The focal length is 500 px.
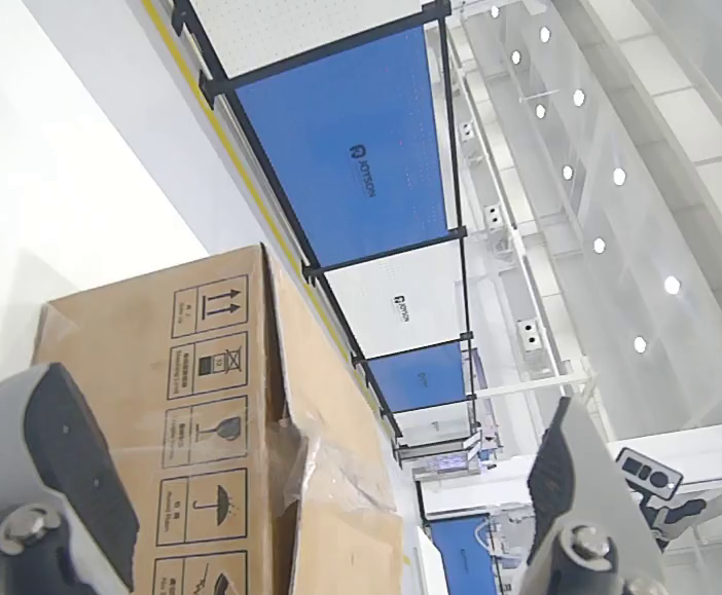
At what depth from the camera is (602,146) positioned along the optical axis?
6.602m

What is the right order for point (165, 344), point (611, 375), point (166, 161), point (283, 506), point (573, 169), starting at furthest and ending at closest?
point (573, 169)
point (611, 375)
point (166, 161)
point (165, 344)
point (283, 506)

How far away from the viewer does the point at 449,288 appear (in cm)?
385.5

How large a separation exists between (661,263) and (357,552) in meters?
6.419

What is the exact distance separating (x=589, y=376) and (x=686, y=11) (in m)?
4.078

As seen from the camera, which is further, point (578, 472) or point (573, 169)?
point (573, 169)

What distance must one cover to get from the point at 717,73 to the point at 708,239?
1.645 metres

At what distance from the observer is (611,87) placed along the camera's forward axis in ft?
20.869

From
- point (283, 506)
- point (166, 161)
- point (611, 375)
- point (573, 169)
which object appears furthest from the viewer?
point (573, 169)

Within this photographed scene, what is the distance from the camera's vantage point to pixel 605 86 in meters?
6.411

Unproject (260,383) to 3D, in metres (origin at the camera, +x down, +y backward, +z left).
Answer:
(0.044, -0.247, 0.051)

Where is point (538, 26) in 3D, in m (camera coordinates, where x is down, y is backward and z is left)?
(-3.646, -7.374, -2.374)

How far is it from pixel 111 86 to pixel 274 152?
1231 millimetres

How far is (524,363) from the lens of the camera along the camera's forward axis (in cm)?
674.0

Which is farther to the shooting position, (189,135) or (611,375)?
(611,375)

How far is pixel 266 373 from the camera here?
0.253 metres

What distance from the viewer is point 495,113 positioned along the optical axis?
7805 millimetres

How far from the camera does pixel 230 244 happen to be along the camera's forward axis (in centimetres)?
235.8

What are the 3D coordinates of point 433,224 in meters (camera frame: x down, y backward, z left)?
(-0.460, -3.360, -0.466)

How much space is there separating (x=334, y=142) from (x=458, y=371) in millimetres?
2719

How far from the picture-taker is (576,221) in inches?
286.60

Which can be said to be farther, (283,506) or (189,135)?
(189,135)

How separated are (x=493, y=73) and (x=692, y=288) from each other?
172.84 inches
